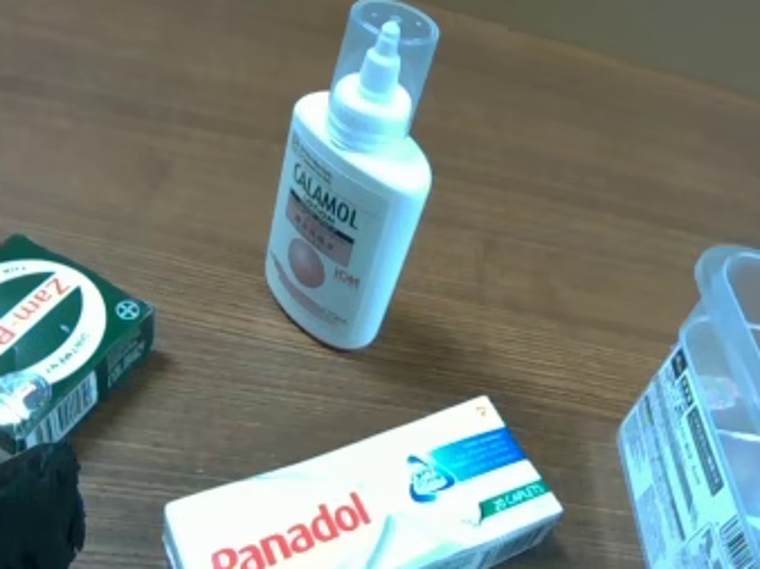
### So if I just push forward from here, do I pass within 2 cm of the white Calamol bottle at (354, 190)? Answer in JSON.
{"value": false}

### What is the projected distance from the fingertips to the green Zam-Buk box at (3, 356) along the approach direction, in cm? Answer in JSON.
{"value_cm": 11.8}

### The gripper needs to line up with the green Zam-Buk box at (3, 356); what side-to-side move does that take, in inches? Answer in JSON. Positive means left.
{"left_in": 5.5}

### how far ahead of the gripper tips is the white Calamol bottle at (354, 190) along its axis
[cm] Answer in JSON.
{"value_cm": 16.1}

